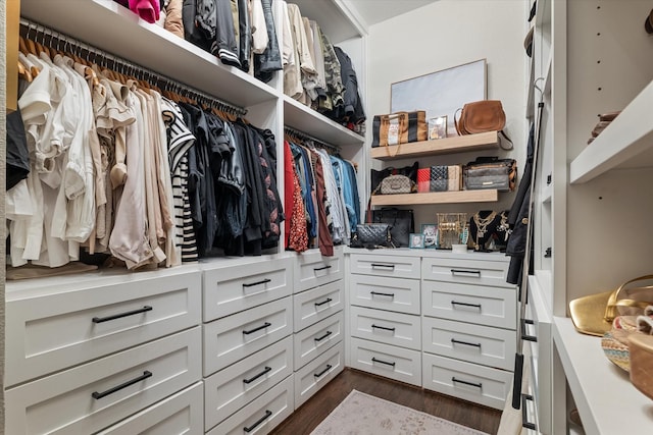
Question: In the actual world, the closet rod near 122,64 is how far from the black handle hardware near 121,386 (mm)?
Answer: 1107mm.

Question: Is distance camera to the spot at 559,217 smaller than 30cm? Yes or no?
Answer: No.

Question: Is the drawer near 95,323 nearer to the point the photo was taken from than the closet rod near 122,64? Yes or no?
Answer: Yes.

